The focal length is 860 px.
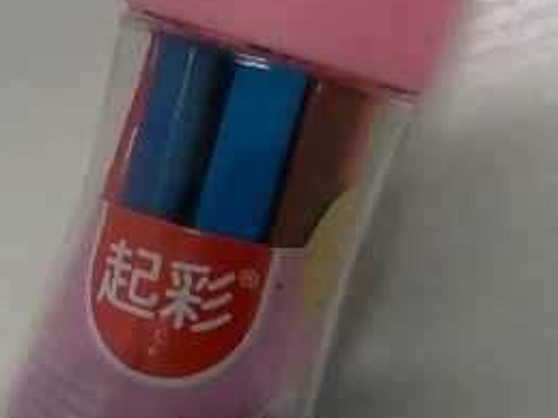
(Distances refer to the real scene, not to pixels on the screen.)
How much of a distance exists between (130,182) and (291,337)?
1.18 inches

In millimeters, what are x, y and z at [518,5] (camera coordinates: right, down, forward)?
(34, -29, 135)

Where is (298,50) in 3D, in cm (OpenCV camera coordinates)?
(0.2, -1.8, 10.5)

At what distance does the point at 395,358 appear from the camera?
14.5cm

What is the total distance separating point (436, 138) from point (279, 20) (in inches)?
1.77

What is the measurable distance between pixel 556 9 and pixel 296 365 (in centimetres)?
6.4

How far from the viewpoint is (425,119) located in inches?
5.51

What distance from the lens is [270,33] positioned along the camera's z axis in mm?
104

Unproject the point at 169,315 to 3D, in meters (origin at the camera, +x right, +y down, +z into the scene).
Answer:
(-0.014, 0.014, 0.107)

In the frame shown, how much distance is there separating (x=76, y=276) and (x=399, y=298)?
0.056 meters

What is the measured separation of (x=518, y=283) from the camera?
0.458ft

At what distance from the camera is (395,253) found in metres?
0.143

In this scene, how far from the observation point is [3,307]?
0.160 m

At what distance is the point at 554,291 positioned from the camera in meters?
0.139

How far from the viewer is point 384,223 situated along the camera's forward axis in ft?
0.468

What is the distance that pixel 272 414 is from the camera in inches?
4.58

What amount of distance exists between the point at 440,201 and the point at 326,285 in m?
0.031
